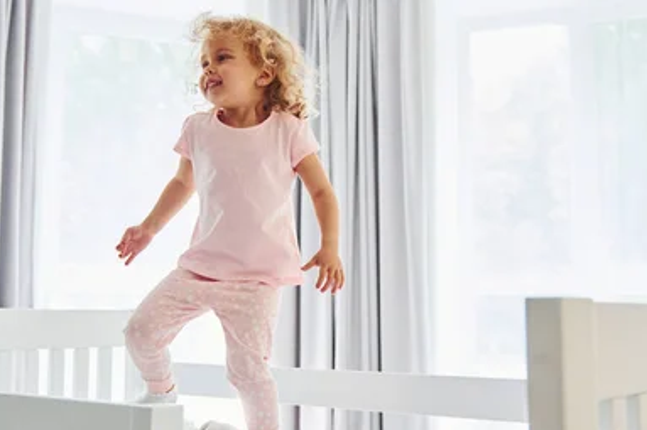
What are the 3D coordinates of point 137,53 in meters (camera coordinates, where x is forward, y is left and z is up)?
(3.05, 0.62, 0.54)

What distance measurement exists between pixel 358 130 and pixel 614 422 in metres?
2.06

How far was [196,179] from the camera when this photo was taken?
1.66 metres

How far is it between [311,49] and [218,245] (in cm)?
150

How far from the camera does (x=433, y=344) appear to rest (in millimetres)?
2751

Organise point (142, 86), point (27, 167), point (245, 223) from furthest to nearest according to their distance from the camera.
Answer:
point (142, 86), point (27, 167), point (245, 223)

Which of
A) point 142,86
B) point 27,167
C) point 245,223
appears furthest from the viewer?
point 142,86

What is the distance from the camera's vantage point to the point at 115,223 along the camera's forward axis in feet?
9.73

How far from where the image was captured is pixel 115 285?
2.94 m

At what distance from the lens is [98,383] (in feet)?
6.64

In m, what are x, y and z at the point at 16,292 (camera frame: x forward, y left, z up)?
(2.49, 0.83, -0.21)

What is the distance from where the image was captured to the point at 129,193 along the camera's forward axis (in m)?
2.98

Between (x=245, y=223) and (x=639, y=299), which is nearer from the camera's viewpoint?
(x=245, y=223)

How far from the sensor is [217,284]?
156 cm

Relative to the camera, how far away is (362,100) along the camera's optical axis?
9.36ft

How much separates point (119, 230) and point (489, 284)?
3.95 ft

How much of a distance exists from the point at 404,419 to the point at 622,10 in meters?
1.44

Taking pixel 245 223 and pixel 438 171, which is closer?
pixel 245 223

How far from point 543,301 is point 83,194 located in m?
2.37

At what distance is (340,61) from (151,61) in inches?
25.3

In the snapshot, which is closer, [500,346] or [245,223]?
[245,223]

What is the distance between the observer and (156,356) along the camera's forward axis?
1571 millimetres

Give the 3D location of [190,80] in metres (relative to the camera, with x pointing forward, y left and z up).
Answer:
(1.74, 0.25, 0.25)
